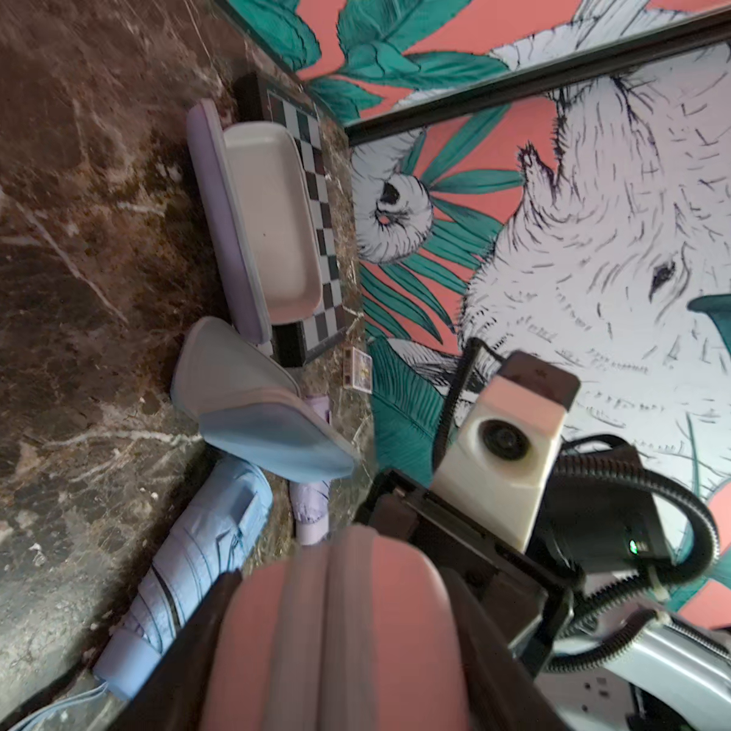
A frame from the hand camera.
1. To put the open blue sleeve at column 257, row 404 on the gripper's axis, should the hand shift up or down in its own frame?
In gripper coordinates, pointing straight at the open blue sleeve at column 257, row 404 requires the gripper to move down.
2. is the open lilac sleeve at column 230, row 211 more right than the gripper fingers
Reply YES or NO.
NO
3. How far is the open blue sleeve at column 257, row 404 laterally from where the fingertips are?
The arm's lateral step to align the jaws with the open blue sleeve at column 257, row 404 is 48 millimetres to the left.
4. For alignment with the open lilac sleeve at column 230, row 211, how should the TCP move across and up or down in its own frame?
Aligning the claw with the open lilac sleeve at column 230, row 211 in the tool frame takes 74 millimetres to the left and 39 millimetres up.
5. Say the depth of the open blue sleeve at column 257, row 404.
The distance between the lens and the open blue sleeve at column 257, row 404 is 270 millimetres.
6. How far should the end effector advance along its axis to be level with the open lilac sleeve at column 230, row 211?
The forward offset of the open lilac sleeve at column 230, row 211 from the gripper's fingertips along the tool axis is 255 millimetres.
